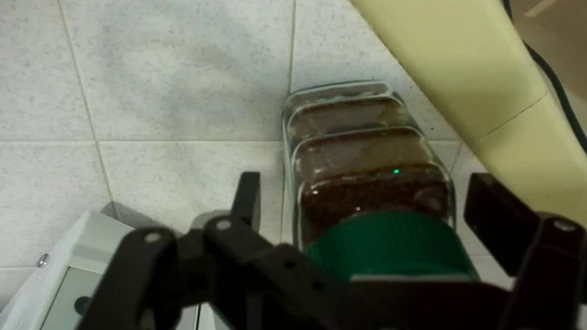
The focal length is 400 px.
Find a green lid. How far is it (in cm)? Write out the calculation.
Location: (399, 242)
Opposite edges: (309, 246), (461, 244)
Apparent size = √((461 - 309)² + (246 - 244)²) = 152 px
Real size ≈ 5.4 cm
Depth = focal length × real size / apparent size = 400 × 5.4 / 152 = 14.2 cm
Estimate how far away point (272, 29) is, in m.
0.20
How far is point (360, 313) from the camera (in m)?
0.07
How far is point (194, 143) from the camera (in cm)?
22.9
